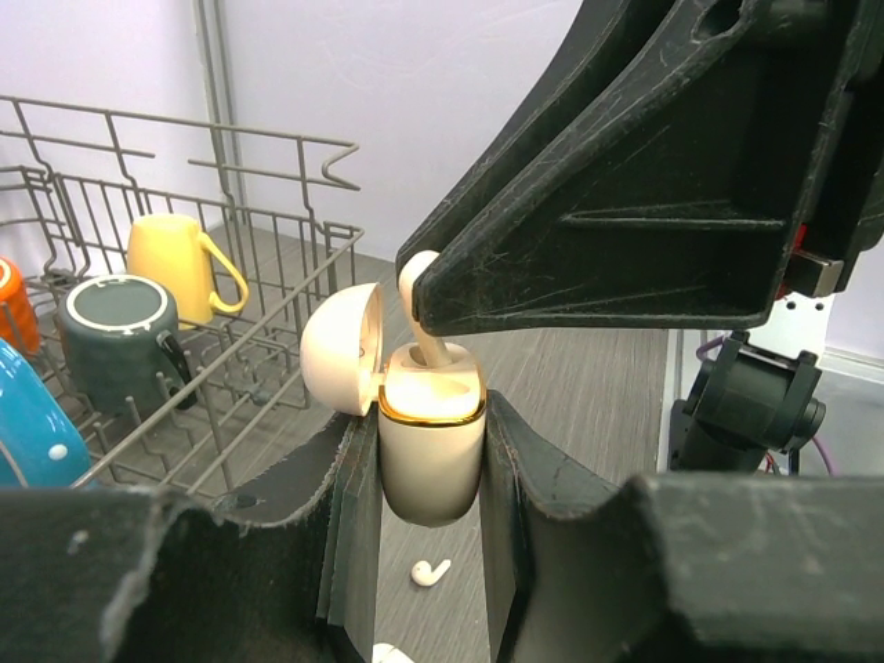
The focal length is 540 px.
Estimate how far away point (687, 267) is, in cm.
12.5
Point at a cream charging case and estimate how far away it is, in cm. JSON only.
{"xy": [431, 408], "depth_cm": 10.8}
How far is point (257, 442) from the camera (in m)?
0.492
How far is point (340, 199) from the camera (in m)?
0.853
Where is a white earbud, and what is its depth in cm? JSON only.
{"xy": [424, 576], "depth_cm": 38.7}
